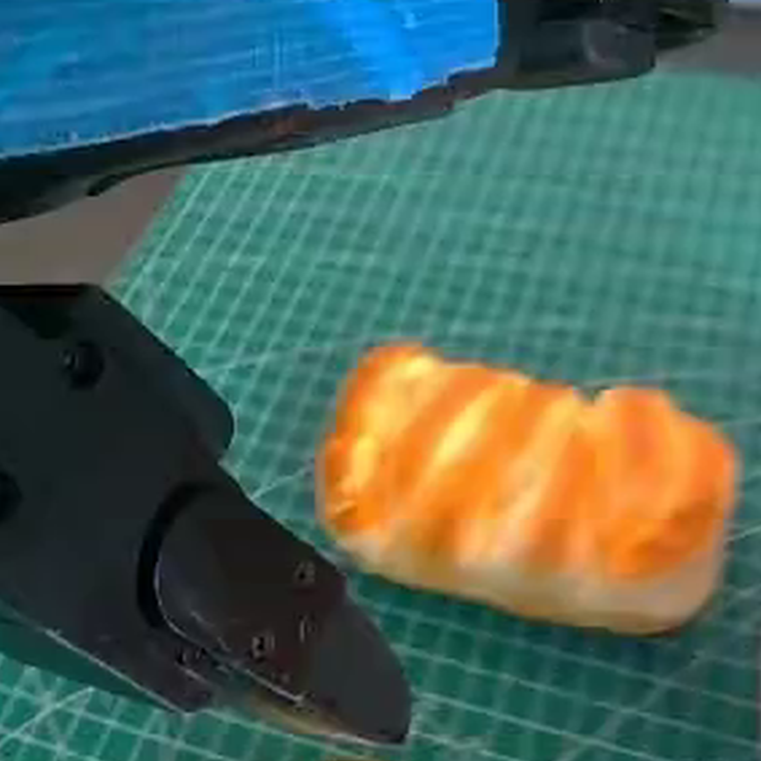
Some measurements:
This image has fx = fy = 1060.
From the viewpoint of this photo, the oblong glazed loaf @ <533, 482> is 26.4 centimetres away.
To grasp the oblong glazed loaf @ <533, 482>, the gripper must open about 5.9 centimetres.
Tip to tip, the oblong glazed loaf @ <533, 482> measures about 10.7 centimetres.
